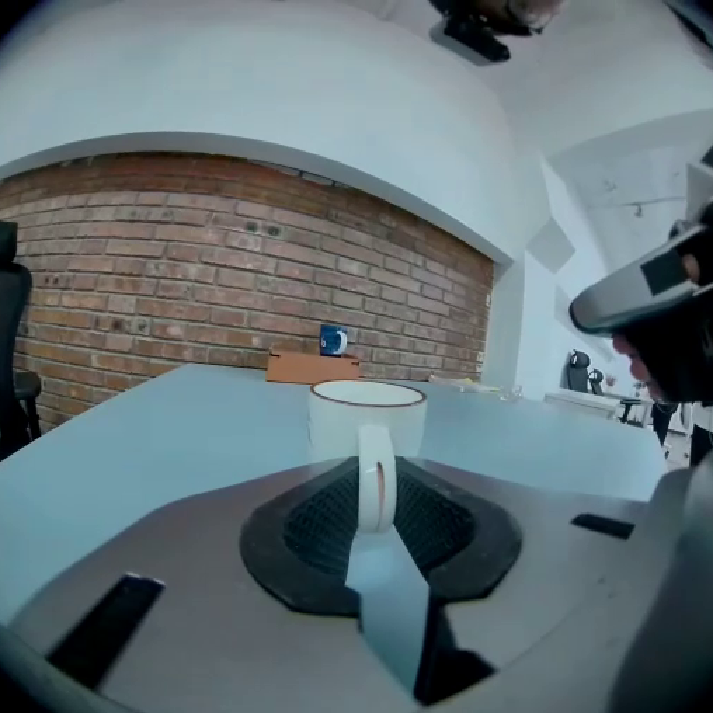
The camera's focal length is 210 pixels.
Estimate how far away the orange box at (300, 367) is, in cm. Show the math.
Real span ≈ 23.2 cm
Edge pixels: (268, 365), (358, 371)
Apparent span = √((358 − 268)² + (371 − 365)²) = 90 px
Distance = focal length × real span ÷ apparent span = 210 × 23.2 ÷ 90 = 54.1 cm
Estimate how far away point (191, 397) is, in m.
0.288
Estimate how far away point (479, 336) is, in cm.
100.1
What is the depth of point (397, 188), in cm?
59.3
